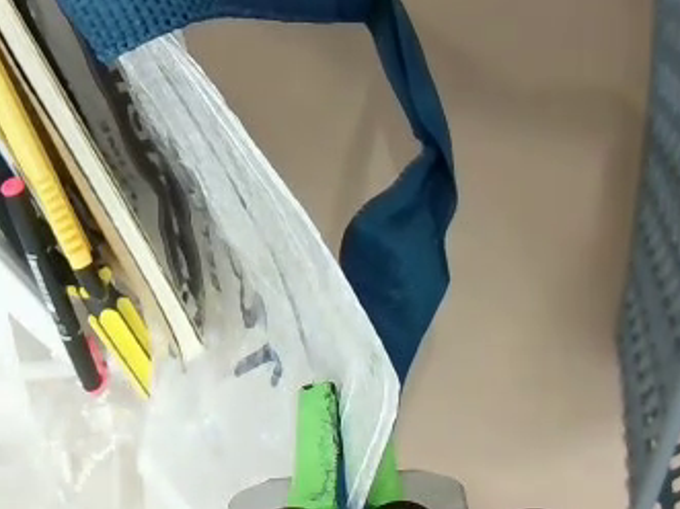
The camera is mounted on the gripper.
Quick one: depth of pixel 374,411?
4.8 inches
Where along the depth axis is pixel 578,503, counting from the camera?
13.0 inches
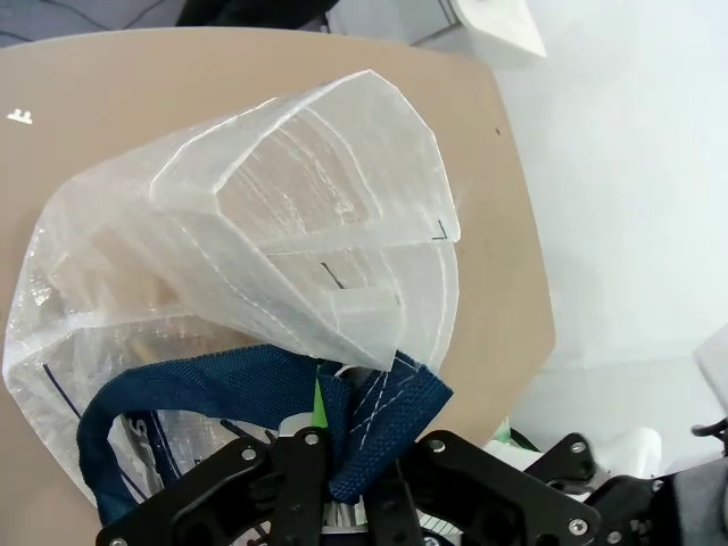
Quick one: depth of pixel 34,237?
8.1 inches
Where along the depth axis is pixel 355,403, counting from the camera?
4.7 inches
